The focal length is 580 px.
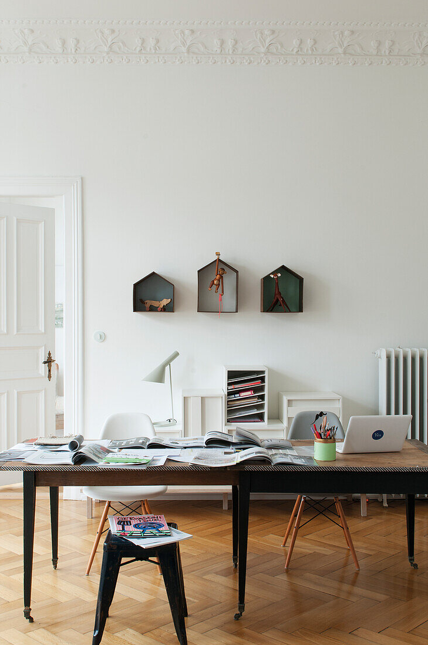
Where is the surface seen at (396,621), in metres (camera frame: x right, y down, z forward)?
(0.86, 1.41, 2.73)

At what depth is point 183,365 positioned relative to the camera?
4.74 m

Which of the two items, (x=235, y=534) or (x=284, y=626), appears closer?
(x=284, y=626)

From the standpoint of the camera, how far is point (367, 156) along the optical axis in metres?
4.78

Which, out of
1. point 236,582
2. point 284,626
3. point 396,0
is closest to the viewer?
point 284,626

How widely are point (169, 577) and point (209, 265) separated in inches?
105

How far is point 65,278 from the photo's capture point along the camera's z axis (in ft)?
15.6

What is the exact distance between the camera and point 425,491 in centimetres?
268

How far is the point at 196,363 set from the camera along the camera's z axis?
4738 millimetres

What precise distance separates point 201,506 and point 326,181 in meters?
2.80

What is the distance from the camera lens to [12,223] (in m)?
4.76

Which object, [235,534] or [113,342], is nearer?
[235,534]

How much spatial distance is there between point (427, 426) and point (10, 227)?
3.75 metres

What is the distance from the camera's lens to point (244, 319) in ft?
15.6

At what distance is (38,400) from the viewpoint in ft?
16.3

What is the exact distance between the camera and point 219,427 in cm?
441

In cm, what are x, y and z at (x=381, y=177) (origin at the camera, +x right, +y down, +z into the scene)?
(139, -120, 479)

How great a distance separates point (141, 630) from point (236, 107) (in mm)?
3838

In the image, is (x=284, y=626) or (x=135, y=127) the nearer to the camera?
(x=284, y=626)

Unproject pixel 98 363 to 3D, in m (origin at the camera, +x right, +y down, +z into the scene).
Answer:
(-0.95, 0.33, 4.73)

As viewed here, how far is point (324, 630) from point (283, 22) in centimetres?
429

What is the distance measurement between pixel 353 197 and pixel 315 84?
982 millimetres

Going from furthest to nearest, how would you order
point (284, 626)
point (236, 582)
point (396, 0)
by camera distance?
point (396, 0)
point (236, 582)
point (284, 626)
